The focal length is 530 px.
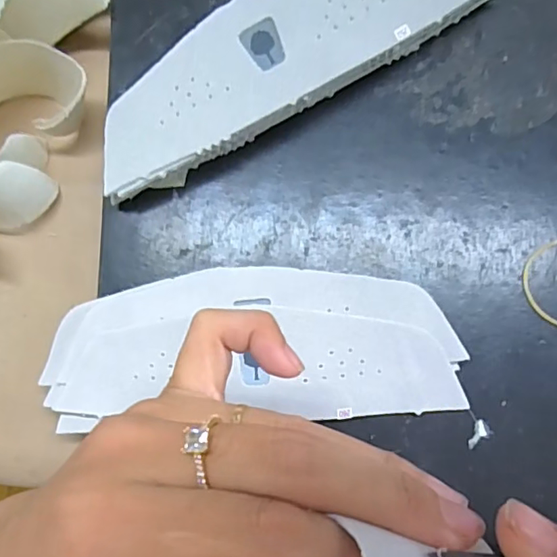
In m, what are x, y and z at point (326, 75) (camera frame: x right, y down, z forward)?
(0.023, -0.097, 0.269)

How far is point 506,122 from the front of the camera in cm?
28.6

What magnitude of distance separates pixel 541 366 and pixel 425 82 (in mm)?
157

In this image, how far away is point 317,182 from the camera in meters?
0.29

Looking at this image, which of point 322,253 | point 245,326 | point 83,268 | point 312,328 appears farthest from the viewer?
point 83,268

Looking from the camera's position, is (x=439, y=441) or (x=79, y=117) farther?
(x=79, y=117)

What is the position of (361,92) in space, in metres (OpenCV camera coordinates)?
(0.044, -0.097, 0.295)

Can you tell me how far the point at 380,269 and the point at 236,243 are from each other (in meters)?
0.08

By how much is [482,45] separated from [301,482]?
263 mm

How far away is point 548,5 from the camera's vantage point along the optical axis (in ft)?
0.96

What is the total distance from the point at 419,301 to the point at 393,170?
7.2cm

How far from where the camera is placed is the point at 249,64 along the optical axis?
0.884 feet

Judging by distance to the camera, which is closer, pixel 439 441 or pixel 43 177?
pixel 439 441

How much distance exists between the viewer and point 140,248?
0.29 metres

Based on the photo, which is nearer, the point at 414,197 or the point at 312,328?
the point at 312,328

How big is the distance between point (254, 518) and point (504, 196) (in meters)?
0.23

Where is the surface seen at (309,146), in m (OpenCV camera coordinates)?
(0.016, -0.069, 0.291)

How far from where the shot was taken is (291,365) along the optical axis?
0.16 m

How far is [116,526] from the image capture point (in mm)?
107

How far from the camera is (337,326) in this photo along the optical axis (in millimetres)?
255

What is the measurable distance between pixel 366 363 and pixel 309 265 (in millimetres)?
60

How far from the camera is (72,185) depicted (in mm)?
321

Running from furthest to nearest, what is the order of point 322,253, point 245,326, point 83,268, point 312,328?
point 83,268 → point 322,253 → point 312,328 → point 245,326
